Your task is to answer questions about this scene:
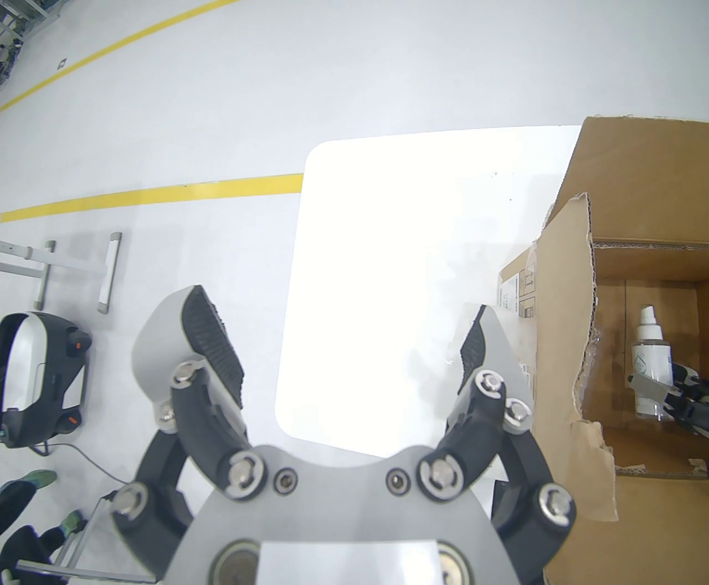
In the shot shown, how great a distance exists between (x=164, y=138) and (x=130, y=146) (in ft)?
0.994

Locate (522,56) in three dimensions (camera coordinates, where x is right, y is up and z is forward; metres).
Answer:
(0.805, 1.092, 1.104)

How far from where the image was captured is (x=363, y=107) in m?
1.257

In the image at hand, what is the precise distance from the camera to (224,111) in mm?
1474

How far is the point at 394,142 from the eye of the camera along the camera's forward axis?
514 mm

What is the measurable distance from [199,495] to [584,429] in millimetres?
1550

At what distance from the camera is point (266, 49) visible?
147.8cm

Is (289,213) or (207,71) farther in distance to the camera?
(207,71)

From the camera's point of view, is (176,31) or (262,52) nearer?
(262,52)

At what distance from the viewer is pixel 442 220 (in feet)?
1.548

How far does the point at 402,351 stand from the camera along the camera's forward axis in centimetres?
45.6

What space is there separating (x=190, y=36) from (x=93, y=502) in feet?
9.671

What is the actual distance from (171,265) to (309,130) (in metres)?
1.010

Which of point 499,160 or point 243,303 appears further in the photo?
point 243,303

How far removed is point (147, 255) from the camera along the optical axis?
1.457 meters

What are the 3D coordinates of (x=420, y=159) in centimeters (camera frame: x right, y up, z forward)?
(14.2, 26.0, 49.7)

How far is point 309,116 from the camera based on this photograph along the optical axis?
1.323 m

